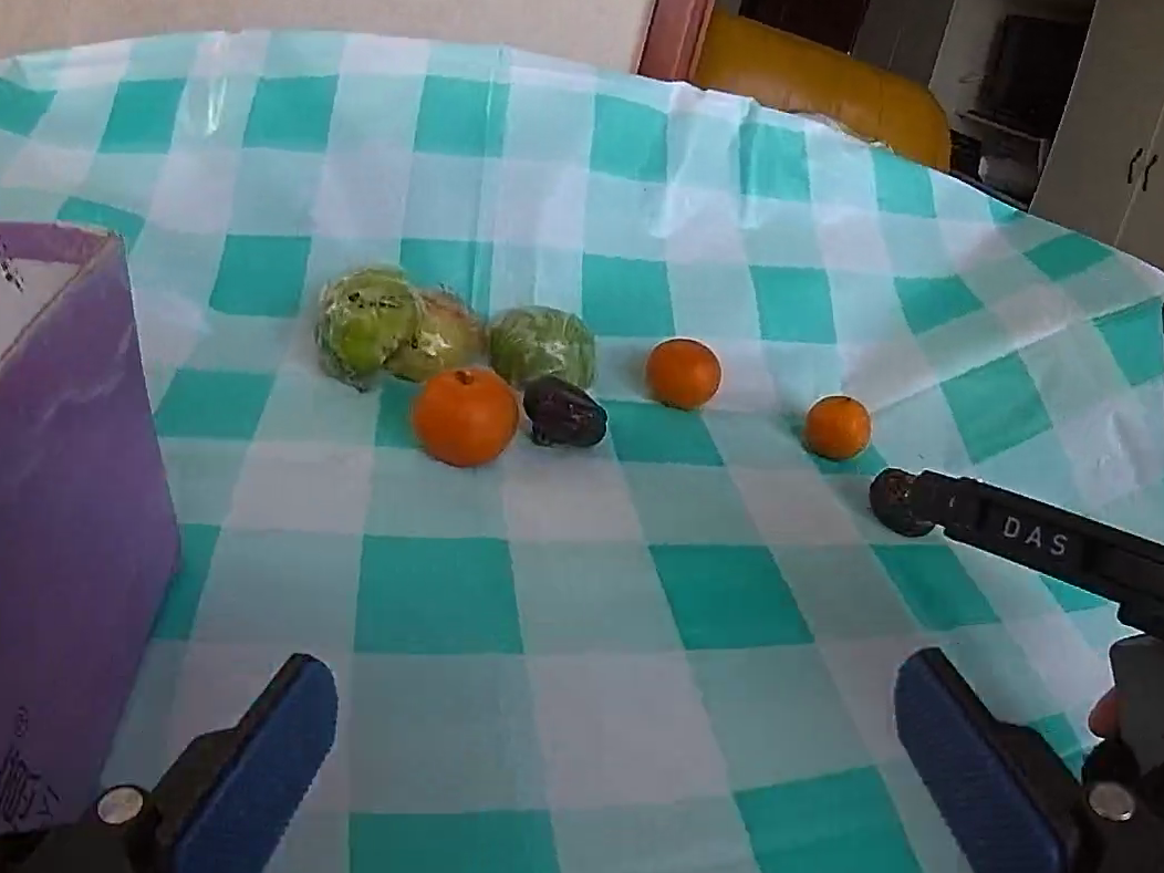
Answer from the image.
[request] Which side of the image, left or right, is farther from the dark brown wrinkled fruit located at 887,497?
A) left
B) right
[reply] A
[request] To crop the small orange located at 464,413 out of this picture while leaving the dark brown wrinkled fruit located at 887,497 in, which edge, right or left, should the crop come from?
A) left
B) right
[reply] A
